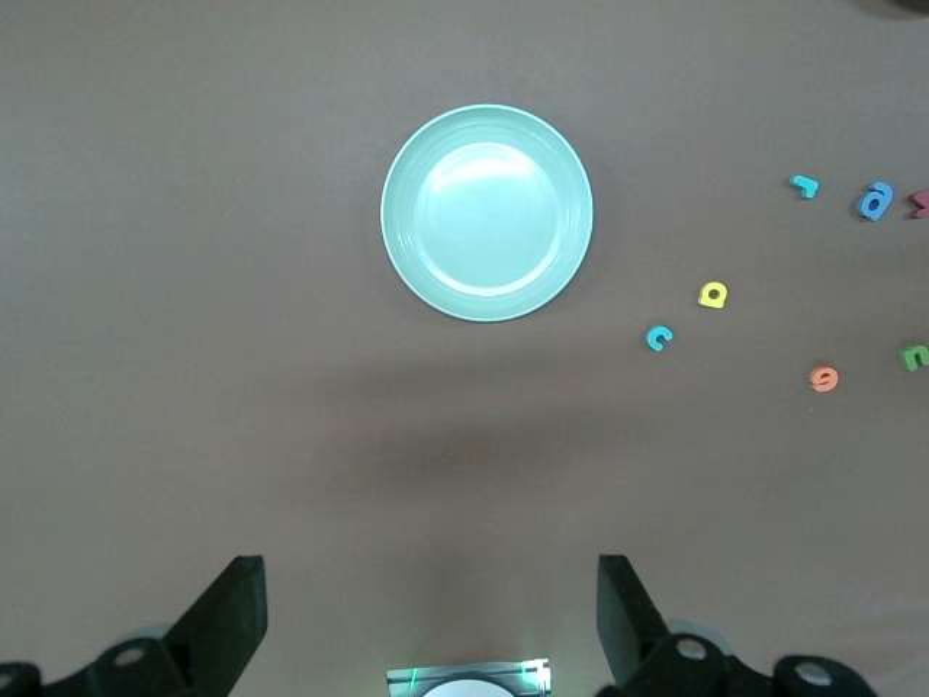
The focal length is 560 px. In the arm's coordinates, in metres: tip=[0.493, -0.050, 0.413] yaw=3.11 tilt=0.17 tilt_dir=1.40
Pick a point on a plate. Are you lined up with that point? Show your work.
Plate: at (488, 202)
Where the gripper would land: (467, 314)
Error right in the image ≈ 0.022 m
Error up in the image ≈ 0.106 m
Image right, in the arm's axes = (cos(yaw), sin(yaw)) = (cos(3.11), sin(3.11)) = (-1.000, 0.032)
Image up, in the arm's axes = (-sin(yaw), cos(yaw)) = (-0.032, -1.000)
Move = error right × image right + error up × image up = 0.022 × (-1.000, 0.032) + 0.106 × (-0.032, -1.000) = (-0.025, -0.105) m
New position = tip + move = (0.493, -0.050) + (-0.025, -0.105) = (0.468, -0.155) m
Length of the move = √((-0.025)² + (-0.105)²) = 0.108 m
Lined up (within 0.02 m)? 0.108 ≥ 0.02, so no
